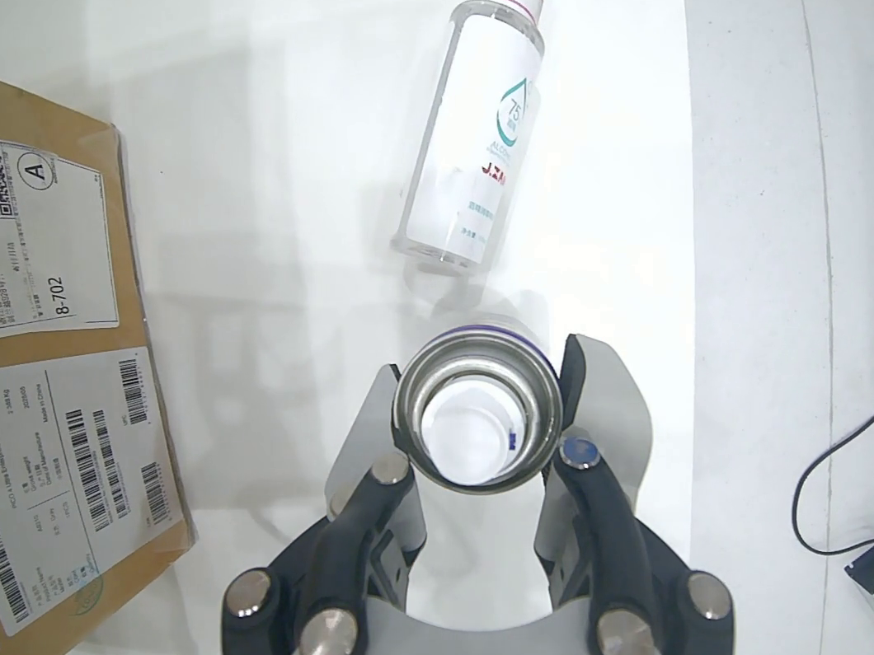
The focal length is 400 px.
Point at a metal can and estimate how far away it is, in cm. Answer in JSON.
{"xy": [476, 418], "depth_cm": 8.4}
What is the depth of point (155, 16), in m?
0.175
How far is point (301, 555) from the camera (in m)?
0.077
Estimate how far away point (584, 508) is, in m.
0.077
